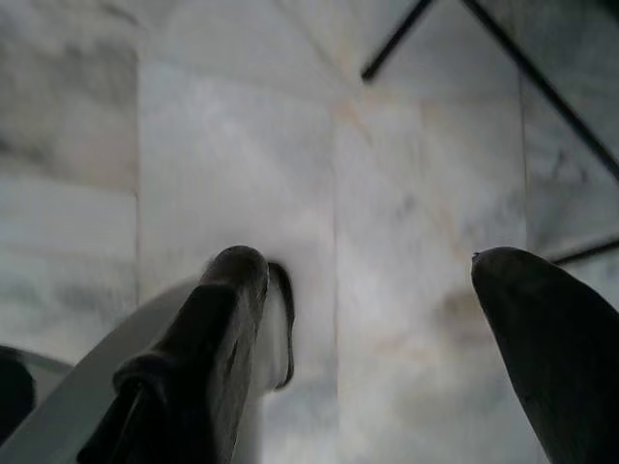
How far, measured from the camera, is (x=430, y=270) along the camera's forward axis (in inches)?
24.99

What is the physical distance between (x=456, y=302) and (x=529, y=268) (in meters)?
0.593

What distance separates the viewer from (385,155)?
2.089 ft

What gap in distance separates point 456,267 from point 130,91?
598 mm

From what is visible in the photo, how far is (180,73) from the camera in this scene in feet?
2.078

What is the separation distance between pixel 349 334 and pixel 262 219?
22.9 cm

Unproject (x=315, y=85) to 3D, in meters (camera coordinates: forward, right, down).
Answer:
(0.632, 0.009, -0.227)

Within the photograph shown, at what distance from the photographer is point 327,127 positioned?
2.069 ft

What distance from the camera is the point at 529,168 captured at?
648 millimetres

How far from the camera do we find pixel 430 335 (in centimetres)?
63.3

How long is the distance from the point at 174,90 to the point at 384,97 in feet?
1.113

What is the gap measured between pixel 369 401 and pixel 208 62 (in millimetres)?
603

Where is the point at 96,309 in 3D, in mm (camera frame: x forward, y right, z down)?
(625, -340, 131)

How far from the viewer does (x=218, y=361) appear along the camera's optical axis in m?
0.062

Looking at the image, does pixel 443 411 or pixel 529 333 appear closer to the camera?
pixel 529 333

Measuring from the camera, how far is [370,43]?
2.089 feet

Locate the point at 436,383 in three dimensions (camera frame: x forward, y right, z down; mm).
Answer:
(632, 204, 251)

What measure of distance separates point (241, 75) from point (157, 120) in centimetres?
15.2

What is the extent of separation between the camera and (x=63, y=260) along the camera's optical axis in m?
0.628
